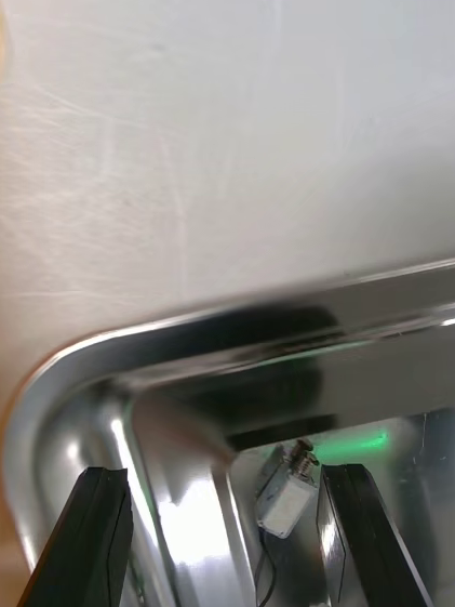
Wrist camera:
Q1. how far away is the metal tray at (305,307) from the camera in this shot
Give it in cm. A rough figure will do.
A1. Roughly 14 centimeters from the viewpoint.

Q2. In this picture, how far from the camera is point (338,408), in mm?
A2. The depth is 146 millimeters.

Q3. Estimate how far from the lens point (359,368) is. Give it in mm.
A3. I'd say 143 millimeters.

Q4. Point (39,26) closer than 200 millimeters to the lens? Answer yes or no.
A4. Yes.

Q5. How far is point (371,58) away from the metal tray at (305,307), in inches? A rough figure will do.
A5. Roughly 3 inches.

